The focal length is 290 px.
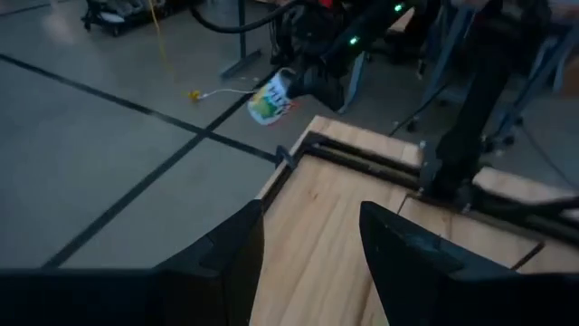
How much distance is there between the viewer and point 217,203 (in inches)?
70.07

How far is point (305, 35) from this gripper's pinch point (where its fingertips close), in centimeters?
31.6

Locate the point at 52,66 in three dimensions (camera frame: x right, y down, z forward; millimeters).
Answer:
(-2384, -991, 2898)

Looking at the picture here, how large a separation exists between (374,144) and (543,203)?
40.6cm

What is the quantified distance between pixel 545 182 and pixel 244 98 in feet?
7.968

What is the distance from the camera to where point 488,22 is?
47.5 centimetres

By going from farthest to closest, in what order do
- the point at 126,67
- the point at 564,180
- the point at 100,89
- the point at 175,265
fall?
the point at 126,67 → the point at 100,89 → the point at 564,180 → the point at 175,265

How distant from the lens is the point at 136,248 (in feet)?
5.012

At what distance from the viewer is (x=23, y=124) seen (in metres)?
2.222

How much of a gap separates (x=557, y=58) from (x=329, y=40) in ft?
7.248

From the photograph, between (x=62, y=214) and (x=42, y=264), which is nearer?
(x=42, y=264)

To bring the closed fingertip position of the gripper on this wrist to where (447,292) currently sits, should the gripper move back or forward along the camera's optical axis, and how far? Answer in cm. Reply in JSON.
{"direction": "back", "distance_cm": 5.1}

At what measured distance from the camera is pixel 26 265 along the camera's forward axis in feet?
4.699

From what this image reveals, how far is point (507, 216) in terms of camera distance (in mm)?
673

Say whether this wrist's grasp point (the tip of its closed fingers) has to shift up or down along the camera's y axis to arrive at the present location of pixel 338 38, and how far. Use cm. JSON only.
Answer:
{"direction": "up", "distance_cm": 17.7}

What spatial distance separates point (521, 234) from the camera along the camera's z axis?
65.8cm

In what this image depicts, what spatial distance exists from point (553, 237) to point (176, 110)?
2.494m

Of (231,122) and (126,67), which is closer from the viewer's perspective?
(231,122)

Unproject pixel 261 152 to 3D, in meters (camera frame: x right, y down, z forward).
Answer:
(-0.216, -0.097, 2.150)

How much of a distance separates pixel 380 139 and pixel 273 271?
1.723 ft

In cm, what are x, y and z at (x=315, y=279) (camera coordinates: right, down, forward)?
(4.5, 21.3, 55.0)

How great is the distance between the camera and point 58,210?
1.681m

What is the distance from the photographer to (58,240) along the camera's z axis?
5.060ft

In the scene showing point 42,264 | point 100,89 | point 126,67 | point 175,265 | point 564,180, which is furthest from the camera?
point 126,67

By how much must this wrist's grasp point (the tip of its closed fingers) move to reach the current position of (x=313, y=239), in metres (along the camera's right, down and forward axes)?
(0.036, 0.136, 0.506)

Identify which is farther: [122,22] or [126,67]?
[122,22]

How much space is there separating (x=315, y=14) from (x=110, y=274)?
1.228ft
